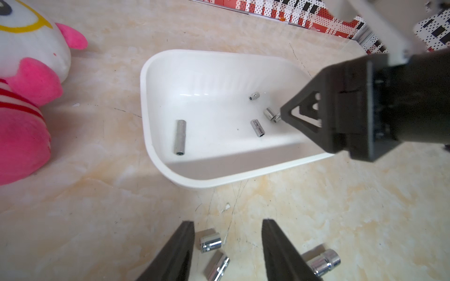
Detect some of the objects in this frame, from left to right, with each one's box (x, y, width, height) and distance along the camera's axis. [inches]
white plastic tray: [140, 50, 193, 138]; 10.4 in
silver metal socket: [174, 120, 12, 35]; 7.8 in
silver metal socket: [200, 233, 22, 20]; 6.3 in
silver metal socket: [208, 253, 22, 28]; 6.2 in
silver metal socket: [251, 119, 14, 18]; 10.0 in
silver metal socket: [307, 249, 34, 28]; 7.2 in

